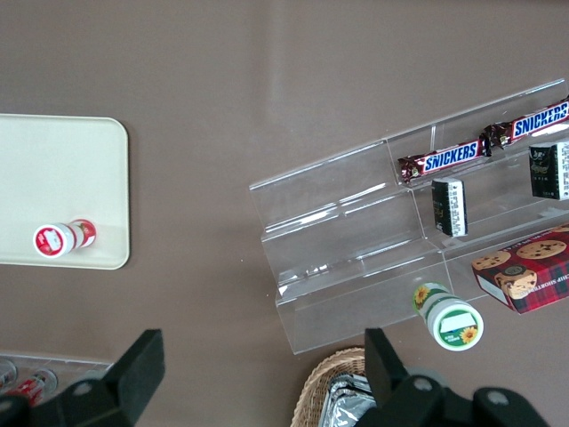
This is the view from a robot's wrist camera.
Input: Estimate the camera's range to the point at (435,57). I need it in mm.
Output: 549
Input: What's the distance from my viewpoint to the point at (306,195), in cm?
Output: 58.2
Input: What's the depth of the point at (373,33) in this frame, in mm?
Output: 546
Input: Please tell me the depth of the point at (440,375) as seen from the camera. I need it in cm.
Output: 62.0
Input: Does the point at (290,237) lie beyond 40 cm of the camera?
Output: yep
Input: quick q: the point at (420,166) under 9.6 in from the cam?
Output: nope
